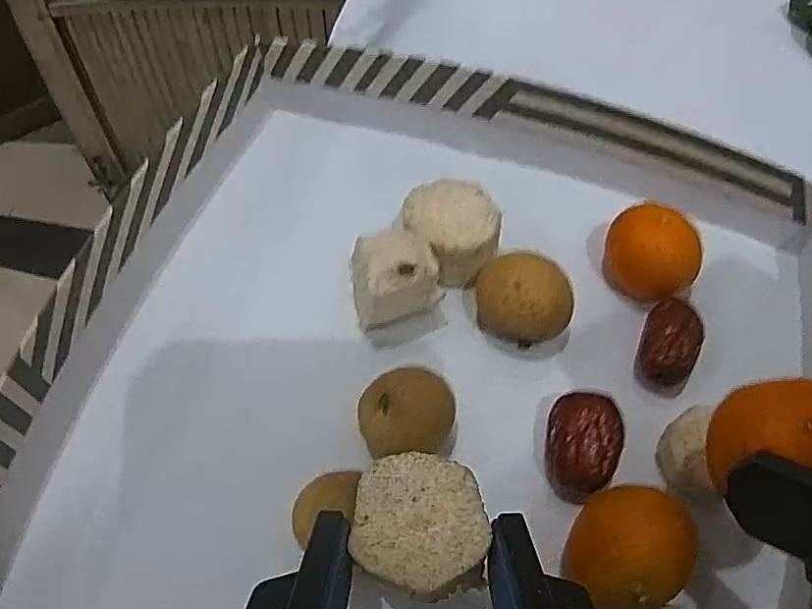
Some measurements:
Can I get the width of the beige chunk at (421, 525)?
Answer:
A grasp on the beige chunk at (421, 525) requires a jaw opening of about 0.027 m.
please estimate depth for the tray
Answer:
The tray is at a depth of 0.174 m.
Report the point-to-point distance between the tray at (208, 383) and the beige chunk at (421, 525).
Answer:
Taking depth into account, the tray at (208, 383) and the beige chunk at (421, 525) are 0.092 m apart.
